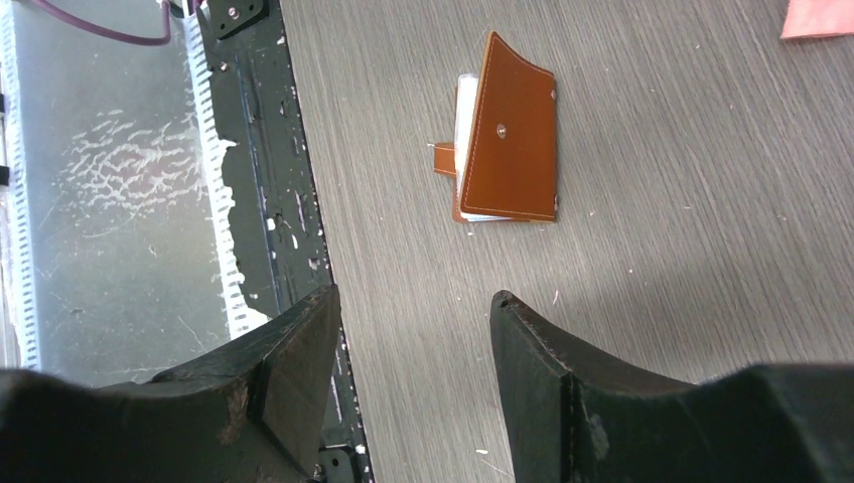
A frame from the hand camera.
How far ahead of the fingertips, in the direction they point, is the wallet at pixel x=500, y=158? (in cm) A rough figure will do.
13 centimetres.
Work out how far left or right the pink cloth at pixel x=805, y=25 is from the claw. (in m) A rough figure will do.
Right 0.22 metres.
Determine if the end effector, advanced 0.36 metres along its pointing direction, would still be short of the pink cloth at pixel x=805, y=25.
Nope.
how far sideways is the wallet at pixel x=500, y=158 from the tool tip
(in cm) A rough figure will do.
Right 5 centimetres.
